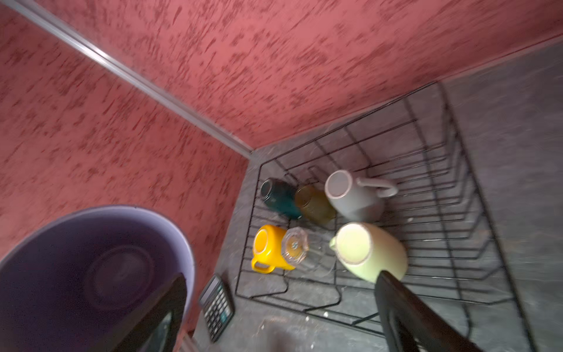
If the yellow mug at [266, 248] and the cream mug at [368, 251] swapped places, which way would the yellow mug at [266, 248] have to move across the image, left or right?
right

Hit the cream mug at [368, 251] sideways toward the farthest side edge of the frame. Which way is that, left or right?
left

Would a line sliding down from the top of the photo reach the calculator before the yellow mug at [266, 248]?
no

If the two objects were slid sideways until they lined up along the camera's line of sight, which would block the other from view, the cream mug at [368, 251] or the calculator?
the cream mug

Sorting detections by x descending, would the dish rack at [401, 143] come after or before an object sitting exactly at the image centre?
before

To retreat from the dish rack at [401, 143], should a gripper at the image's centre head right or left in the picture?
left

